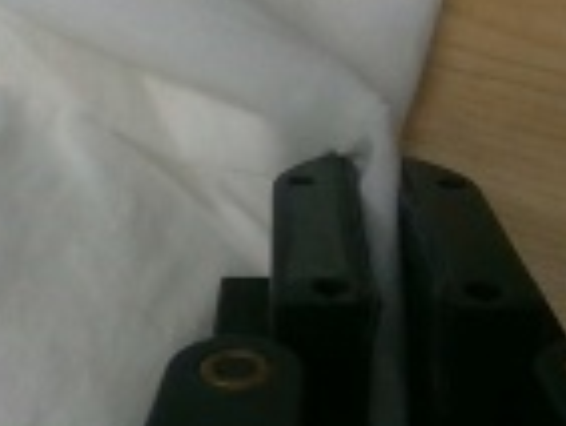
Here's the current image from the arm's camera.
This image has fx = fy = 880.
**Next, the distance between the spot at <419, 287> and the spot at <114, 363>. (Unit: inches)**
About 1.4 in.

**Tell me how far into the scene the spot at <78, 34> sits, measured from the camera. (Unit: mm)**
About 121 mm from the camera.

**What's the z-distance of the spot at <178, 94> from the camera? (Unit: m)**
Maybe 0.112 m.

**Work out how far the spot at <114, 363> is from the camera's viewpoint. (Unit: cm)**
9.5 cm.

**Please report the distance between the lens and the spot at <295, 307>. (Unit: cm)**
The camera is 7.4 cm from the spot at <295, 307>.

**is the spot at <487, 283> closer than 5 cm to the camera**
no

